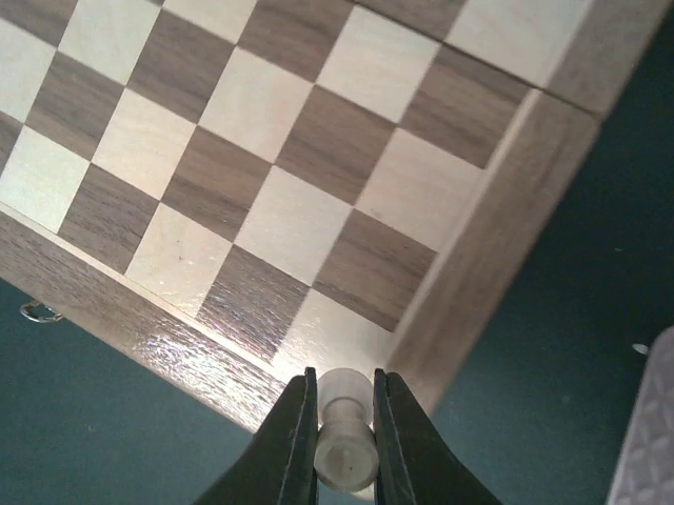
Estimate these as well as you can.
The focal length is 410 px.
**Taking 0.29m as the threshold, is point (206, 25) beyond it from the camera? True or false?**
false

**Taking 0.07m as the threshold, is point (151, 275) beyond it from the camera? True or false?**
true

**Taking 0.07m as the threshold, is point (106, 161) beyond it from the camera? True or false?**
true

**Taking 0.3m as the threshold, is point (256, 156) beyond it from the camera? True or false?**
false

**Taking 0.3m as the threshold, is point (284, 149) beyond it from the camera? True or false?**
false

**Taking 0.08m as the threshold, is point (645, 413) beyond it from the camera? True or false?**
true

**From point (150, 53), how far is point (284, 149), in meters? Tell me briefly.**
Around 0.060m.

